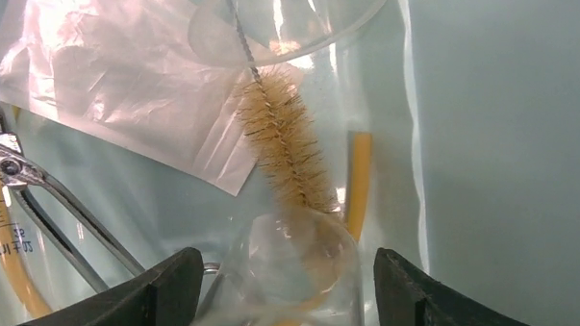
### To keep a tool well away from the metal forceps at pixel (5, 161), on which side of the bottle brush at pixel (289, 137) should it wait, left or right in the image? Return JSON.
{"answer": "right"}

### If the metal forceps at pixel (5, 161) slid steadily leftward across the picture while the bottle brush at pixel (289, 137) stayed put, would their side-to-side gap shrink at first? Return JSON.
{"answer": "no"}

